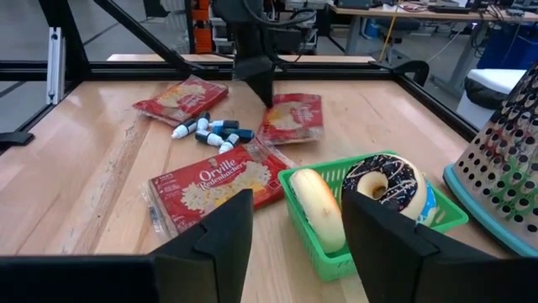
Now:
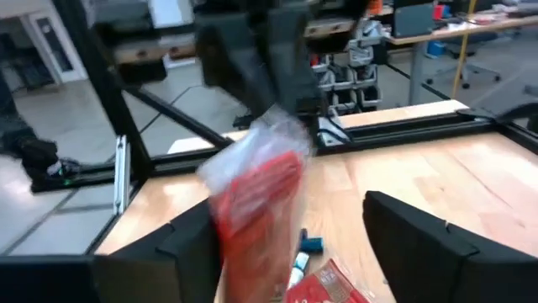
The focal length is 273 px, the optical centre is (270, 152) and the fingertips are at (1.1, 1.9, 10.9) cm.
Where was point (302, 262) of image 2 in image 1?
[232, 138]
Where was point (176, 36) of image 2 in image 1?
out of view
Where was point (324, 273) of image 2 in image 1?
[249, 146]
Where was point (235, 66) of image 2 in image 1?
out of view
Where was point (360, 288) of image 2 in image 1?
[275, 152]
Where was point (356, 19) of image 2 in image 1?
out of view
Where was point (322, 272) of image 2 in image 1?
[248, 145]
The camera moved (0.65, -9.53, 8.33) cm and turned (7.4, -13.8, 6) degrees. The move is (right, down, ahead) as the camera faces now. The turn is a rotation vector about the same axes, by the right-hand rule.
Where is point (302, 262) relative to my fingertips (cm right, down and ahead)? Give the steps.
Match in image 1: (232, 138)
Lens distortion: small
With the camera's turn undone = (232, 138) rotated by (-7.4, 13.8, -6) degrees = (299, 174)
Parallax in y = 174 - 262 = -88 px
Pixels from centre = 174 - 152 = 22 px
Depth = (focal length * move down - pixels from centre * move ahead) / parallax = (273 * (-9.53) - 22 * 8.33) / (-88) = (-2601.69 - 183.26) / (-88) = -2784.95 / (-88) = 31.6 cm
Right of the camera = (x - centre x) * depth / focal length = (302 - 270) * 31.6 / 273 = 3.7 cm
Down from the camera = (y - centre y) * depth / focal length = (262 - 152) * 31.6 / 273 = 12.7 cm
From the fingertips = (right, down, depth) - fingertips = (3.7, 12.7, 31.6) - (1.1, 1.9, 10.9) = (2.6, 10.8, 20.7) cm
Between the fingers? no
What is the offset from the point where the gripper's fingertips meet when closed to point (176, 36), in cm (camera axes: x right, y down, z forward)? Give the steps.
Match in image 1: out of view, so can't triangulate
Depth by eye: about 17.4 cm
Right of the camera = (x - centre x) * depth / focal length = (176 - 270) * 17.4 / 273 = -6.0 cm
Down from the camera = (y - centre y) * depth / focal length = (36 - 152) * 17.4 / 273 = -7.4 cm
From the fingertips = (right, down, depth) - fingertips = (-6.0, -7.4, 17.4) - (1.1, 1.9, 10.9) = (-7.1, -9.3, 6.5) cm
Between the fingers? no
